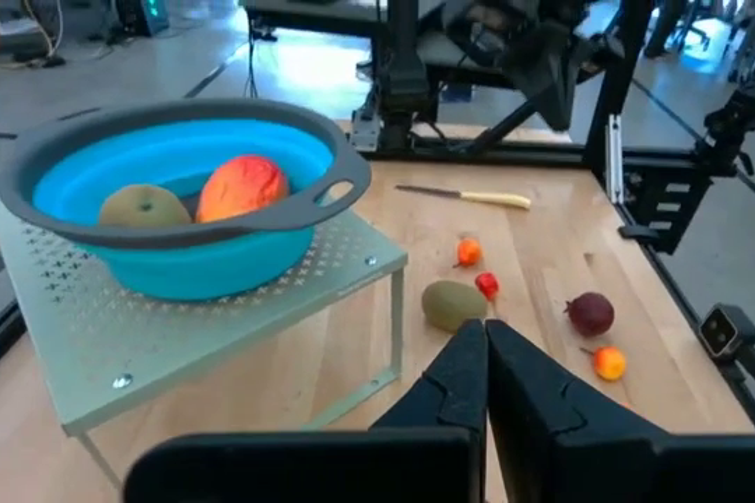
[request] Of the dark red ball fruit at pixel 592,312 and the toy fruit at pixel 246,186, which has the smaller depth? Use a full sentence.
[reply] Of the dark red ball fruit at pixel 592,312 and the toy fruit at pixel 246,186, the camera is closer to the toy fruit.
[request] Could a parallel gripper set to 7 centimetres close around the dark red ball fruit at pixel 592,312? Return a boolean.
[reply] True
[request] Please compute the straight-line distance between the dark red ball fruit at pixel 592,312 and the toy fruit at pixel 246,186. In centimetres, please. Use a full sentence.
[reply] The estimated distance from the toy fruit at pixel 246,186 to the dark red ball fruit at pixel 592,312 is 36.4 centimetres.
